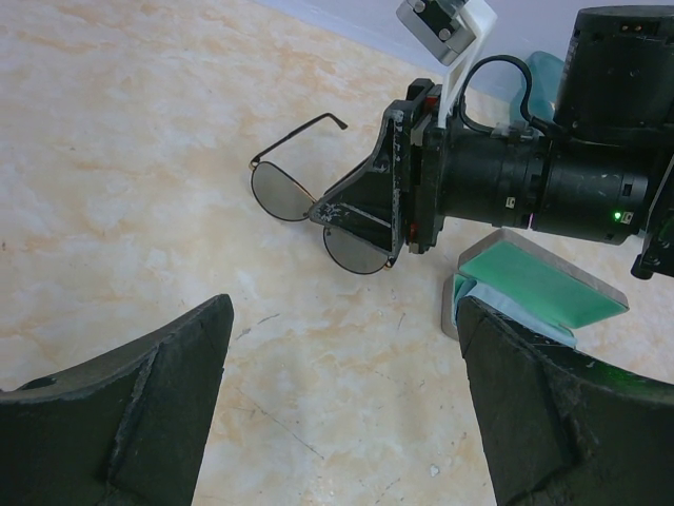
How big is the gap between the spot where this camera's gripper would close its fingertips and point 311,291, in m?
0.193

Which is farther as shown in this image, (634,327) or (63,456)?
(634,327)

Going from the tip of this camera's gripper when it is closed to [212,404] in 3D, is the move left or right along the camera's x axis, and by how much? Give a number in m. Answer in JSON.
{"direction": "left", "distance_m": 0.042}

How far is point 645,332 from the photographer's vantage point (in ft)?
1.751

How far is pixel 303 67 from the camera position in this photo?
490 mm

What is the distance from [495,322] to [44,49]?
41.8cm

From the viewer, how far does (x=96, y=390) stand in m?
0.070

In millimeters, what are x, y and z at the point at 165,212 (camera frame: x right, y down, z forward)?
(-137, -32, 318)

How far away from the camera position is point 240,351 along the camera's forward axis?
0.951 feet

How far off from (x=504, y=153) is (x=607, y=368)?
17.3 centimetres

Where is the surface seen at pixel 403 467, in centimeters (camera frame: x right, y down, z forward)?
(4.5, 15.7, 30.0)

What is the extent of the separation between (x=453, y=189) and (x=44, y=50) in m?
0.357

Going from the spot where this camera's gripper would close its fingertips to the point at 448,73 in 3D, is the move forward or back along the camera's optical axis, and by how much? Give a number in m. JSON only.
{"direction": "forward", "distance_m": 0.069}

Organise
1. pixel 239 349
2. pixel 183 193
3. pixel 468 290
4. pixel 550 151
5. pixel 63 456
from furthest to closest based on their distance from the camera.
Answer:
pixel 468 290, pixel 183 193, pixel 239 349, pixel 550 151, pixel 63 456

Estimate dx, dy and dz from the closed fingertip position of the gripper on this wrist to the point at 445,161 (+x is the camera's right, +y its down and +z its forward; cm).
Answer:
(5.9, -7.2, 8.7)

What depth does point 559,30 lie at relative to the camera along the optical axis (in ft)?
2.037

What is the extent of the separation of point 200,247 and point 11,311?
122 mm

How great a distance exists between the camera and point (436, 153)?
0.220 meters

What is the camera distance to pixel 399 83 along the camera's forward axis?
1.869 ft

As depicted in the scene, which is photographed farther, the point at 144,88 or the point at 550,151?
the point at 144,88

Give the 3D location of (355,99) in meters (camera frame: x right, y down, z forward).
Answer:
(0.016, -0.189, 0.504)

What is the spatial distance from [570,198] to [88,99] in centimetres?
36.6

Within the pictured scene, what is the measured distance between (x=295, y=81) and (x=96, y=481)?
1.520 ft

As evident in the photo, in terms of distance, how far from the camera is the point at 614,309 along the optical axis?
0.393 metres

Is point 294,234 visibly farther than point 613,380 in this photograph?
Yes

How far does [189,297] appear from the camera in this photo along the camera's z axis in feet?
0.961

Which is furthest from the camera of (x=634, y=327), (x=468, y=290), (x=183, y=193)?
(x=634, y=327)
